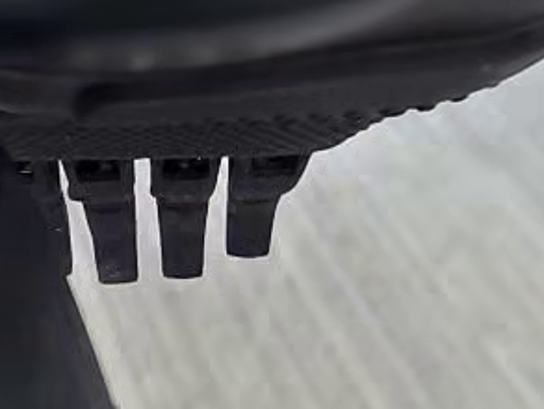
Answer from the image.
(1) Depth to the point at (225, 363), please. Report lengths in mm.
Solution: The depth of the point at (225, 363) is 609 millimeters.
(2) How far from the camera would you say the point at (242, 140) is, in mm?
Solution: The point at (242, 140) sits 89 millimeters from the camera.
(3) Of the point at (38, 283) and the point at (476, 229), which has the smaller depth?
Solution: Looking at the point at (38, 283) and the point at (476, 229), what sits nearer the lens is the point at (38, 283).
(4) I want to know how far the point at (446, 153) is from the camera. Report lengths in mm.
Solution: Judging by eye, the point at (446, 153) is 728 millimeters from the camera.
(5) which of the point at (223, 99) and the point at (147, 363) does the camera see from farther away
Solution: Given the point at (223, 99) and the point at (147, 363), the farther one from the lens is the point at (147, 363).
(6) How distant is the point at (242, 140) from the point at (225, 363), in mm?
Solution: The estimated distance from the point at (242, 140) to the point at (225, 363) is 552 millimeters.
